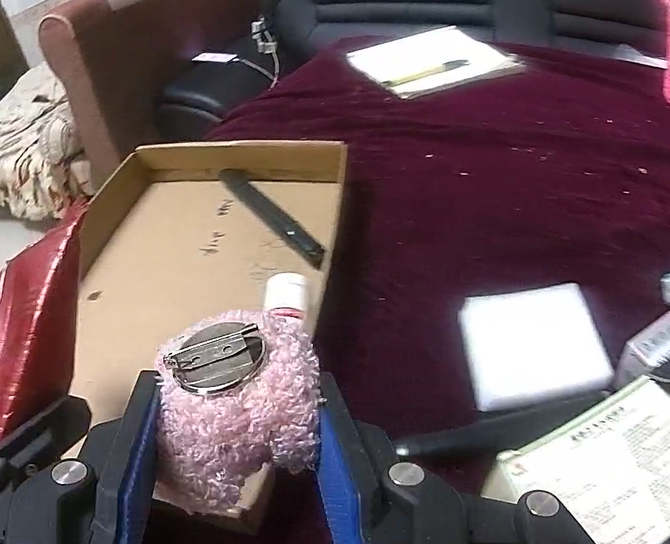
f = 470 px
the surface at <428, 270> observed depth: 321 mm
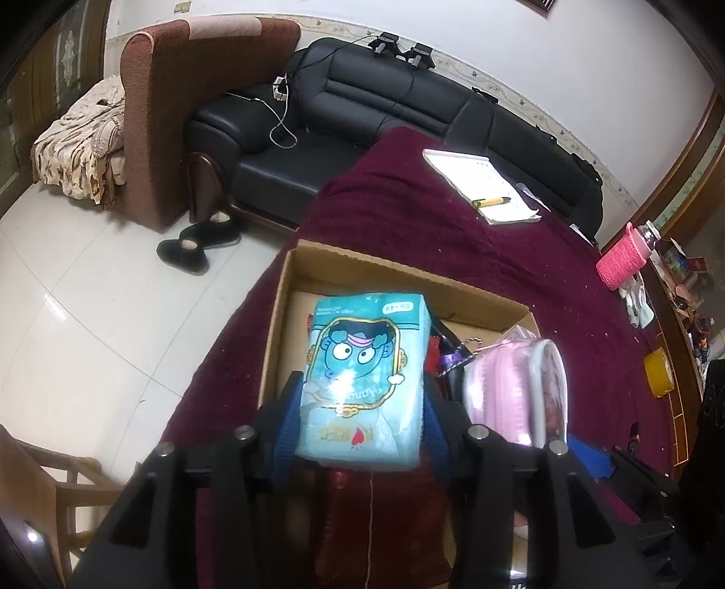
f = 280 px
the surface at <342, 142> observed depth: 1127 mm
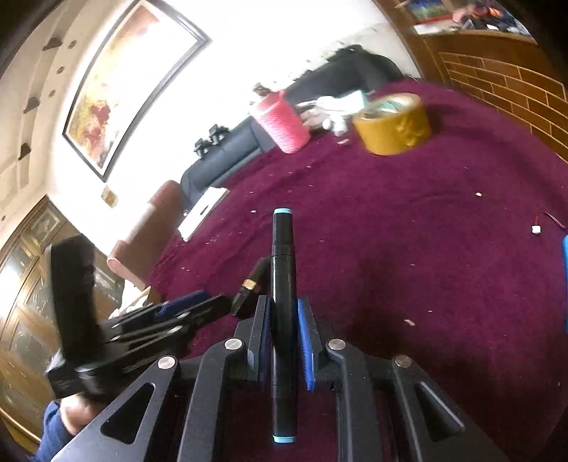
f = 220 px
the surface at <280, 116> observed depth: 414 mm
